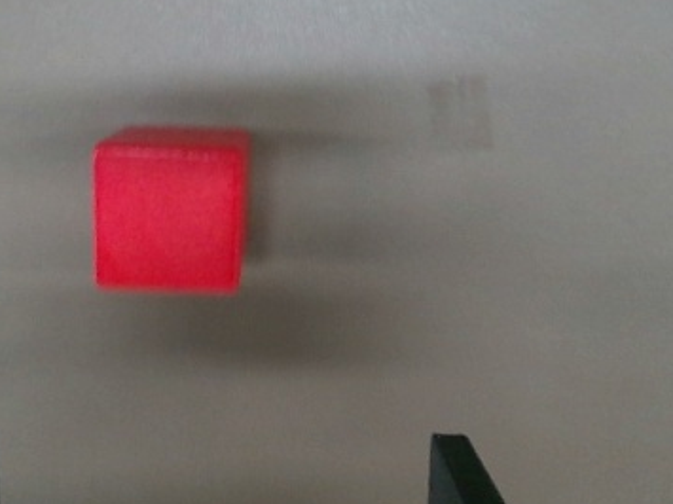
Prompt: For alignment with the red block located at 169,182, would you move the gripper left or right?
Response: left

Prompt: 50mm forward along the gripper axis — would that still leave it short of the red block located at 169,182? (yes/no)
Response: yes

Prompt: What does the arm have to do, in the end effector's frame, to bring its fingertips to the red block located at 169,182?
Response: left by 21mm, up by 52mm, forward by 86mm

